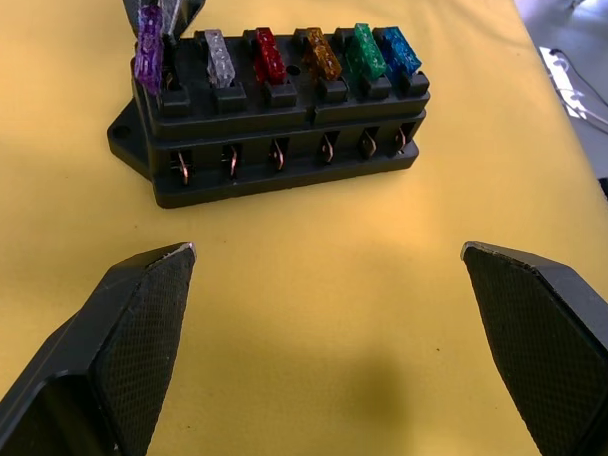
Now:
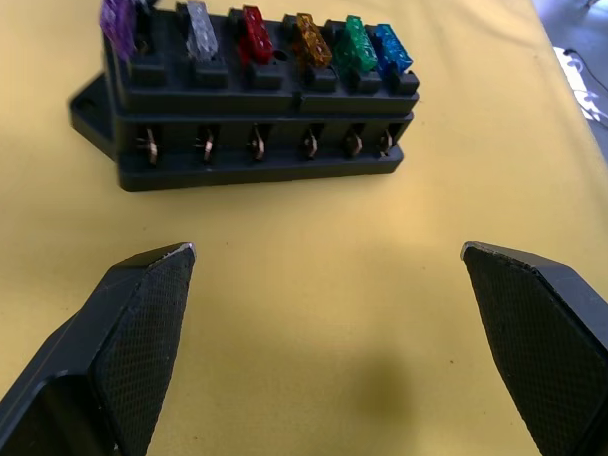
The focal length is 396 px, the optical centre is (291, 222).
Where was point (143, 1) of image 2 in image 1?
[170, 34]
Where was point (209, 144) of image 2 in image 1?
[233, 160]
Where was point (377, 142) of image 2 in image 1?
[392, 140]
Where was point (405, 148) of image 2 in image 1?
[418, 144]
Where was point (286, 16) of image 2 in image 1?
[297, 30]
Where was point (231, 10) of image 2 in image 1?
[245, 32]
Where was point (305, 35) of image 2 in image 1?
[315, 50]
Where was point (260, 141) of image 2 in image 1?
[280, 153]
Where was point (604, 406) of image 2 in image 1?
on the gripper
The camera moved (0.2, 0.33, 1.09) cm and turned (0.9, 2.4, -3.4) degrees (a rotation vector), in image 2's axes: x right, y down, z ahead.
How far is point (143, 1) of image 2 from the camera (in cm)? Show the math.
Match in image 1: (170, 34)
Lens distortion: small
Corrected for the turn = (170, 34) rotated by (-0.9, -2.4, 3.4) degrees = (164, 32)
Shift in y = 32 − 1 = 31 px
Pixels from centre = 32 − 222 = -190 px
Depth = (focal length × move down − pixels from centre × move ahead) / shift = (396 × 0.33 − (-190) × 1.09) / 31 = (130.68 − (-207.1)) / 31 = 337.78 / 31 = 10.9 cm
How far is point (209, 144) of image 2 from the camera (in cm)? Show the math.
Match in image 1: (233, 160)
Lens distortion: small
Corrected for the turn = (233, 160) rotated by (-0.9, -2.4, 3.4) degrees = (220, 162)
Shift in y = 162 − 144 = 18 px
Pixels from centre = 162 − 222 = -60 px
Depth = (focal length × move down − pixels from centre × move ahead) / shift = (396 × 0.33 − (-60) × 1.09) / 18 = (130.68 − (-65.4)) / 18 = 196.08 / 18 = 10.9 cm
